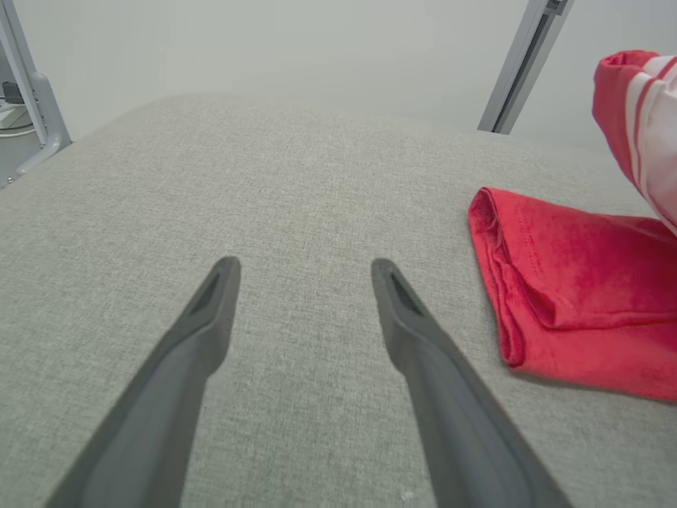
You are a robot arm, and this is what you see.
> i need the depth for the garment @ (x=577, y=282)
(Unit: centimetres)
19.6
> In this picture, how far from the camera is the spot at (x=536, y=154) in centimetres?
36.4
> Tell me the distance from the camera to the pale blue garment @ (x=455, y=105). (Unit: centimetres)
Pale blue garment not found
